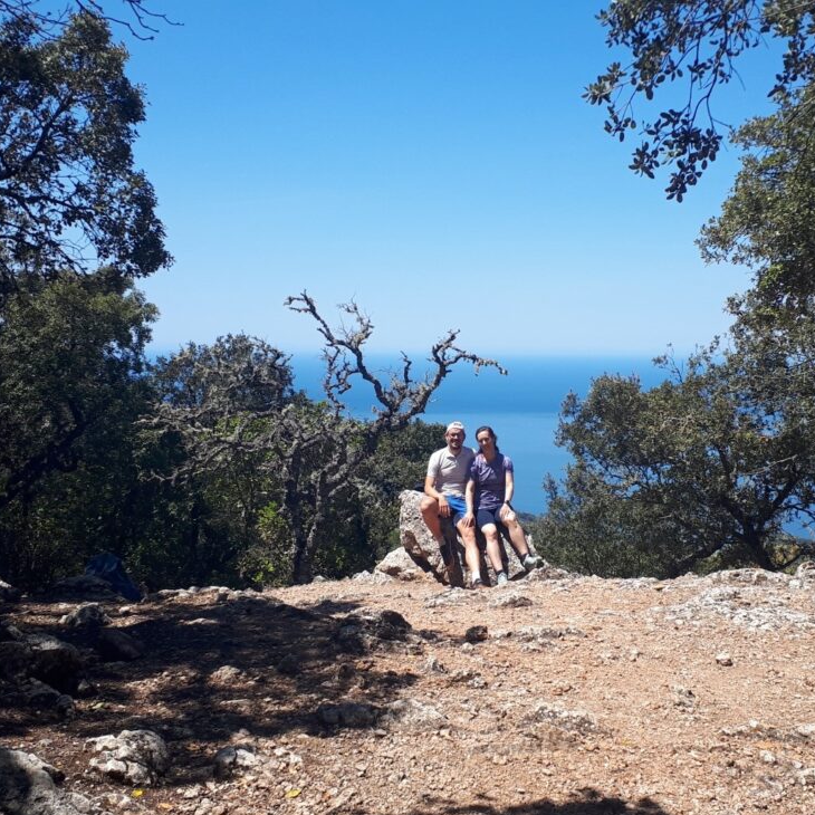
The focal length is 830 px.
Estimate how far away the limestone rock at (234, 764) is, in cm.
423.4
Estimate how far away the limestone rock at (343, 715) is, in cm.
496.1
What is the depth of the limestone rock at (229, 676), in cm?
556.1
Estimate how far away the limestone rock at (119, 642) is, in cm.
591.0
